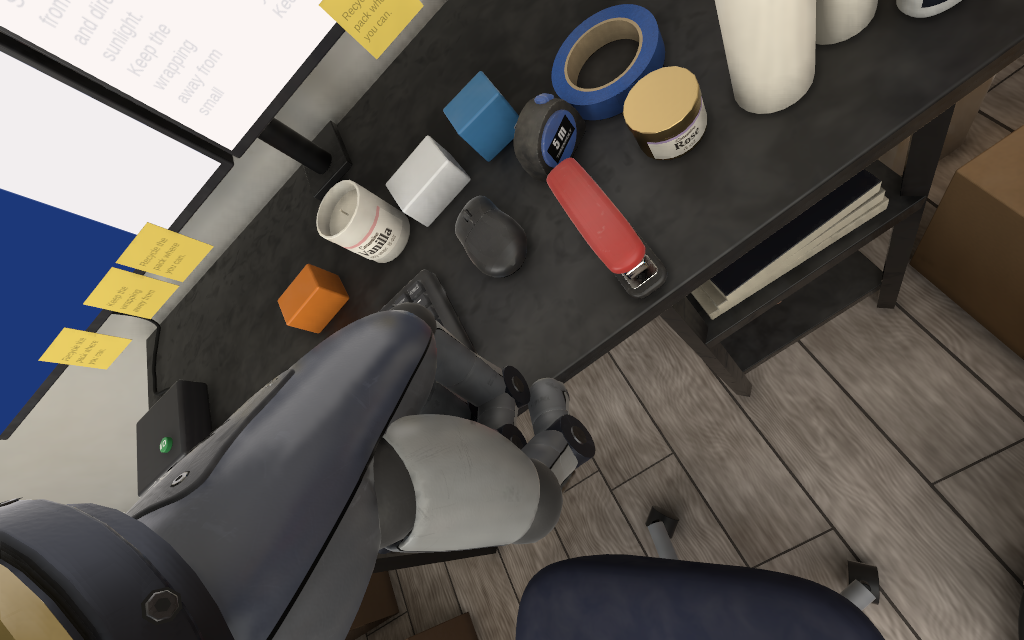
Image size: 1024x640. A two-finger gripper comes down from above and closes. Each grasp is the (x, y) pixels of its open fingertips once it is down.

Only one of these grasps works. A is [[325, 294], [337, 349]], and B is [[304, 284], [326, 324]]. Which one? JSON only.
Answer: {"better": "B", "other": "finger_hits_object"}

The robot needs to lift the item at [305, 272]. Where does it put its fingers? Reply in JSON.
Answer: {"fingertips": [[303, 331], [330, 269]]}

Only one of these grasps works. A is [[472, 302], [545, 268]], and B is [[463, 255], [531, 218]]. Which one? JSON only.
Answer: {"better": "B", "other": "slips"}

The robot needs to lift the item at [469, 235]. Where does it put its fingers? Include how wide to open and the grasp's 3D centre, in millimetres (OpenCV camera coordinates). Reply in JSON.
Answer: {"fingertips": [[471, 269], [518, 210]], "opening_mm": 80, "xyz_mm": [-19, -85, 501]}

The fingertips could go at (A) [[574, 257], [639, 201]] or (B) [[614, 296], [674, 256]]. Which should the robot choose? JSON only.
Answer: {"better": "A", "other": "off_balance"}

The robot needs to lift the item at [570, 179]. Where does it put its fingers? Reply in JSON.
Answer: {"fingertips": [[574, 240], [625, 198]]}

